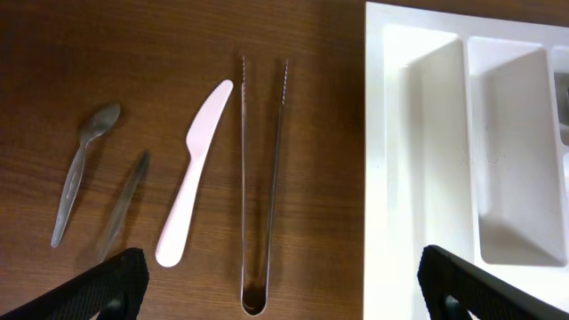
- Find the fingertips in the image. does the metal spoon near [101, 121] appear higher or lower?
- Higher.
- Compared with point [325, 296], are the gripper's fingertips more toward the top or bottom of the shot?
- Top.
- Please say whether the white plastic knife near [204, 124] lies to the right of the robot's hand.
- No.
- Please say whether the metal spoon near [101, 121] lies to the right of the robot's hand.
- No.
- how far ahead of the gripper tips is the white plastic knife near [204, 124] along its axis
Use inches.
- 7.1 in.
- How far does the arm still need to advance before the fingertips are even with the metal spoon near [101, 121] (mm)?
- 173 mm.
